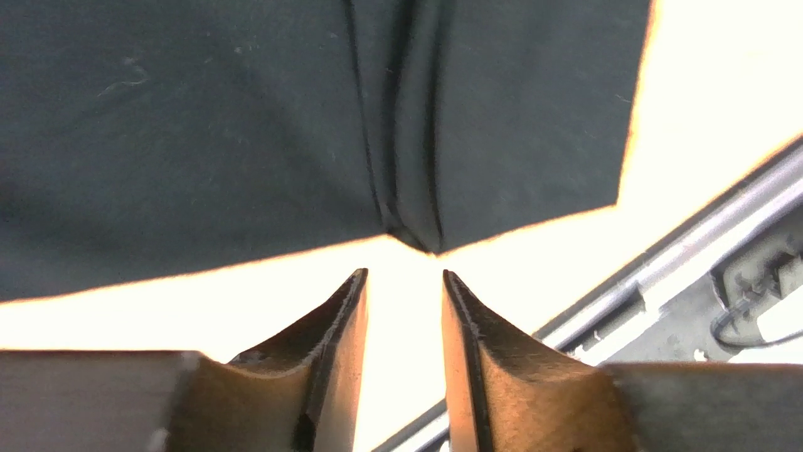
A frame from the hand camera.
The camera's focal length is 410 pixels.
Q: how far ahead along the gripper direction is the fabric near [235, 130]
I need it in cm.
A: About 4.2 centimeters, forward only.
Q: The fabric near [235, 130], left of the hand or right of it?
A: Looks like left.
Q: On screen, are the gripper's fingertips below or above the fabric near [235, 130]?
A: The gripper's fingertips appear below the fabric near [235, 130] in the picture.
